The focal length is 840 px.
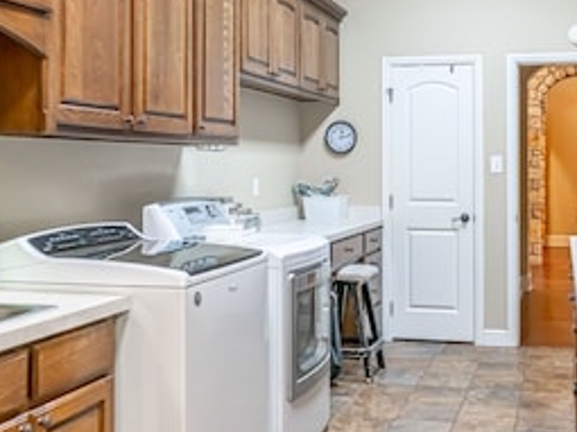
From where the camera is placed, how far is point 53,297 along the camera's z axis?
2616mm

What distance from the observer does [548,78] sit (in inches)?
371

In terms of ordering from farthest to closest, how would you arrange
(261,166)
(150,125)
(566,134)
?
1. (566,134)
2. (261,166)
3. (150,125)

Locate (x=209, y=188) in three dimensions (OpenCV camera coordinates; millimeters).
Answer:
(-438, -155, 4719)

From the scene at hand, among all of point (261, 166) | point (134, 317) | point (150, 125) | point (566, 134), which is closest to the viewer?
point (134, 317)

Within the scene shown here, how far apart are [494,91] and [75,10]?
12.5 ft

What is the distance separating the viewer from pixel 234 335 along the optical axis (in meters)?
2.99

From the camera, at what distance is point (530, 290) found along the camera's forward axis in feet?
26.7

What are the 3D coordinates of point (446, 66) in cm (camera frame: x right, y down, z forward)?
(115, -109, 601)

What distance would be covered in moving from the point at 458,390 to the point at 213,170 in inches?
74.1

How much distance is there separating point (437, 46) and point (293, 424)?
3375 millimetres

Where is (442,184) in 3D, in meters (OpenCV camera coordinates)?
(1.12, -0.23, 6.06)

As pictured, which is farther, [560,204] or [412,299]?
[560,204]

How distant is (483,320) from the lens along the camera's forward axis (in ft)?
19.8

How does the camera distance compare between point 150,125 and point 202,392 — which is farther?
point 150,125

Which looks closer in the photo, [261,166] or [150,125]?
[150,125]

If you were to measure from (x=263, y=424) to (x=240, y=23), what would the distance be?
204 cm

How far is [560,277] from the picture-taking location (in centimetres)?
906

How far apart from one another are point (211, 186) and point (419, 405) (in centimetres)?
166

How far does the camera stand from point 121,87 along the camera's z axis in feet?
10.1

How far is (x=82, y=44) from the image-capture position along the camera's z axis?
9.26 feet

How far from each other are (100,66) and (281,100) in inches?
120

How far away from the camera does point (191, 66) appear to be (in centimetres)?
363
